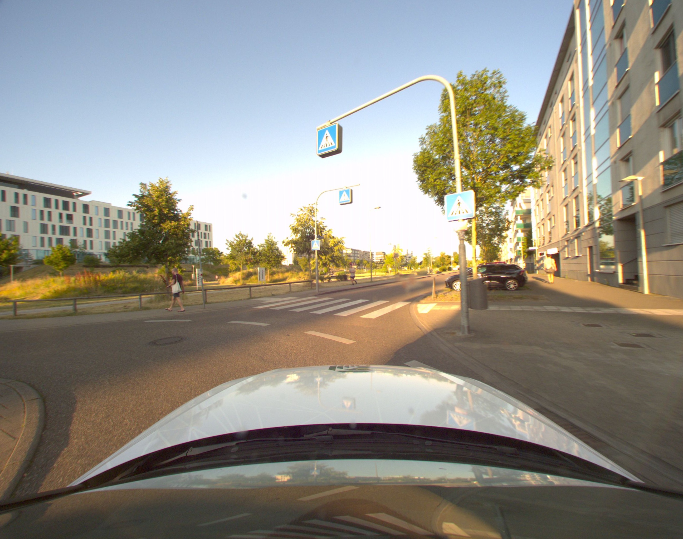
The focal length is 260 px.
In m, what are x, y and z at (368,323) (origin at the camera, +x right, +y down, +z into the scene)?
(0.63, 1.53, 7.17)

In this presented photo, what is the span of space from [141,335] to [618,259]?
1934 centimetres

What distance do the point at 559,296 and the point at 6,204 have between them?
345ft

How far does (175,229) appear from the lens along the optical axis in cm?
1359

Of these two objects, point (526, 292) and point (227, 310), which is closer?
point (227, 310)

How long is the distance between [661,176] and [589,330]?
8.43 m

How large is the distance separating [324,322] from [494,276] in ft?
36.4

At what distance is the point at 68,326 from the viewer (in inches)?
320

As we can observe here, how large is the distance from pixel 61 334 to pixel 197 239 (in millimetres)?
5063

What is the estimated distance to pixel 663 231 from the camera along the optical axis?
9.06 meters

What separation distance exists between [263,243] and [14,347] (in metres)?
35.4

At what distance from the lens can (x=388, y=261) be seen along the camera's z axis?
233 ft

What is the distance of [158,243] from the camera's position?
1410 centimetres

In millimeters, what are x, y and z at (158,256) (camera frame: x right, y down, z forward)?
(-10281, -627, 13977)

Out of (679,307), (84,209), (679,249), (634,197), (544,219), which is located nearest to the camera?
(679,307)

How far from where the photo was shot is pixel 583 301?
8.60m

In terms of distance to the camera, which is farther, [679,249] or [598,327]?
[679,249]

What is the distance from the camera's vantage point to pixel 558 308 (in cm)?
764

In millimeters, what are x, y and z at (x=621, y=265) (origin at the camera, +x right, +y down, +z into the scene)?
(13224, -104, 12277)

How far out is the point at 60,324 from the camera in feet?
27.9

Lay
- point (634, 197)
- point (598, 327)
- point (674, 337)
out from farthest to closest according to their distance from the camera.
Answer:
point (634, 197) → point (598, 327) → point (674, 337)

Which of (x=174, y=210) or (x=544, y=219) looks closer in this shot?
(x=174, y=210)

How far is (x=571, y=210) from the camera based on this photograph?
19342mm
